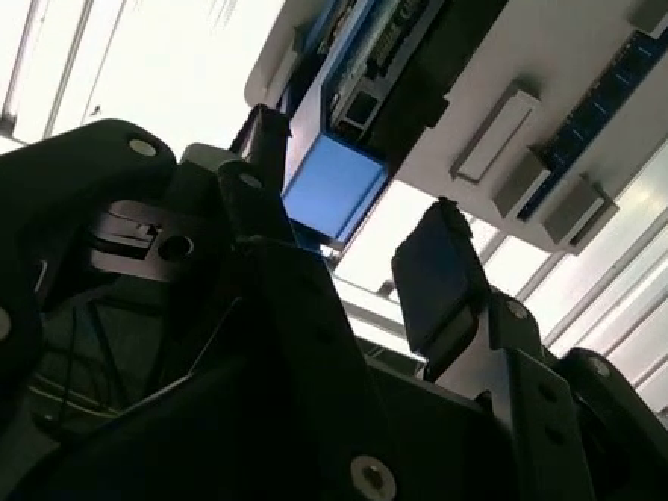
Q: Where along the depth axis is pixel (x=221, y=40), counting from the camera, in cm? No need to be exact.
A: 30 centimeters
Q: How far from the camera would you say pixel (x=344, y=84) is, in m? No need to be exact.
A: 0.16 meters
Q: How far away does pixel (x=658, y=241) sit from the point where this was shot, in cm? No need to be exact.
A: 37 centimeters
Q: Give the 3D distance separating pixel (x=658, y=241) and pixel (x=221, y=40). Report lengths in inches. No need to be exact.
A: 11 inches
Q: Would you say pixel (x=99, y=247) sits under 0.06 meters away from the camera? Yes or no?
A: No
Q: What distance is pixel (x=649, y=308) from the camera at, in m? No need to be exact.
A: 0.40 meters
